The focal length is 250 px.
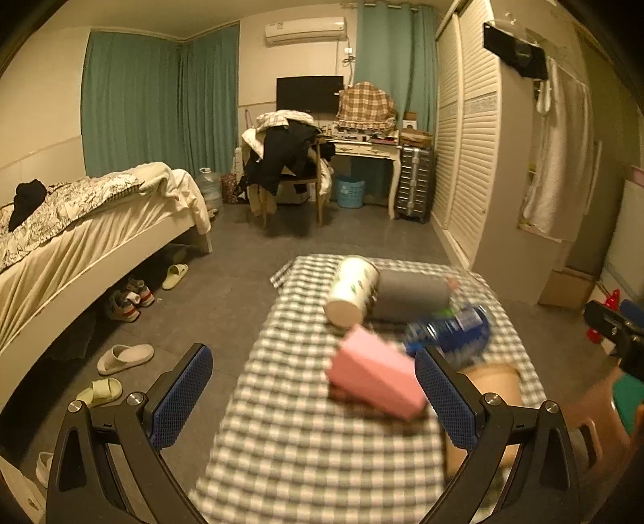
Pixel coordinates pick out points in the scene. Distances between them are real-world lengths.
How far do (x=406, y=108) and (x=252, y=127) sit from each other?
5.786ft

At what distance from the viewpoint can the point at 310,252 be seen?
1.63 metres

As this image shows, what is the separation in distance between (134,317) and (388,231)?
191.5 centimetres

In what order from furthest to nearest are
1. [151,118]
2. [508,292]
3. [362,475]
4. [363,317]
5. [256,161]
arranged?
[151,118] → [256,161] → [508,292] → [363,317] → [362,475]

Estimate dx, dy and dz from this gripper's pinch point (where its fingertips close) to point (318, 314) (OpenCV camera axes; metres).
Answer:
(0.008, 0.019, 0.217)

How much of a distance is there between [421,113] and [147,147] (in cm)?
318.0

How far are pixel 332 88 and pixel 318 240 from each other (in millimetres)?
1702

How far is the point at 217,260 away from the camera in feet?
5.04

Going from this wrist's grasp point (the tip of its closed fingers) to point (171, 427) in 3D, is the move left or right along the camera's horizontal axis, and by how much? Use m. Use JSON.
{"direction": "left", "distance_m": 0.050}

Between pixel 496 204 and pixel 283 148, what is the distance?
1253mm

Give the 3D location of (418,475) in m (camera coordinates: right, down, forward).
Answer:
(0.096, 0.182, 0.157)

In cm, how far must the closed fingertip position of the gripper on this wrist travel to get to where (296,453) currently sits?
13.9

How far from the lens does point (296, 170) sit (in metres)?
1.46

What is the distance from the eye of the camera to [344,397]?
238mm

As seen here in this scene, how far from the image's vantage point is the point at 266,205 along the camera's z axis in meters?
1.91

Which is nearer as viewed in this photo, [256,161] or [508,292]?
[508,292]

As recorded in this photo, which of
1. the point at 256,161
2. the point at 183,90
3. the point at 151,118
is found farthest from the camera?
the point at 183,90

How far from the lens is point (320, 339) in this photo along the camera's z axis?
308 mm

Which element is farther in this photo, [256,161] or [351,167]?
[351,167]

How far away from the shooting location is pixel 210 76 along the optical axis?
2264 mm

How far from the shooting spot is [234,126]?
257.9cm

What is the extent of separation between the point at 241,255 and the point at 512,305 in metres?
1.76

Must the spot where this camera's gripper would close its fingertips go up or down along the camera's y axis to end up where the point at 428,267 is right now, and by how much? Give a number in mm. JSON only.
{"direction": "up", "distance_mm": 53}

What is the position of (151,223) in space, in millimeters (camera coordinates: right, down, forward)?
(-828, -270, 1058)

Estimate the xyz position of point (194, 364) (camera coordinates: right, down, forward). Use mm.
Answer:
(-49, 36, 90)

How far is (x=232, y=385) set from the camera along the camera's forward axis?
0.79 m

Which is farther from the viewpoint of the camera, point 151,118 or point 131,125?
point 151,118
